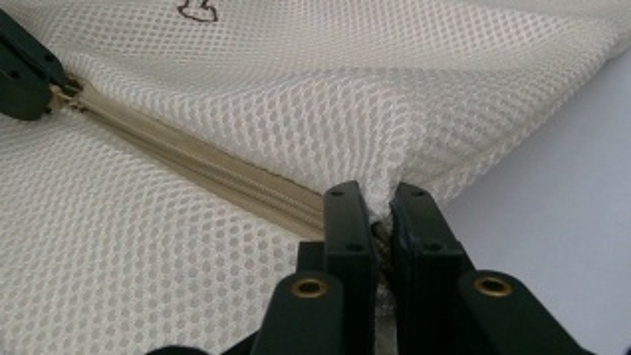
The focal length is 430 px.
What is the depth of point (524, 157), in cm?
20.0
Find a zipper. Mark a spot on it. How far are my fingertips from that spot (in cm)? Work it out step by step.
Where the fingertips would meet: pixel (370, 213), depth ~ 11.2 cm
Zipper: pixel (205, 163), depth ~ 16.1 cm
Forward = object depth - fingertip depth = 16.1 - 11.2 = 4.9 cm
Right of the fingertips ~ -5.8 cm
Down from the fingertips ~ -1.6 cm
Straight-line distance = sqrt(forward**2 + right**2 + down**2) = sqrt(4.9**2 + (-5.8)**2 + (-1.6)**2) = 7.8 cm
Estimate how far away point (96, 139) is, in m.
0.179
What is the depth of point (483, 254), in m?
0.167
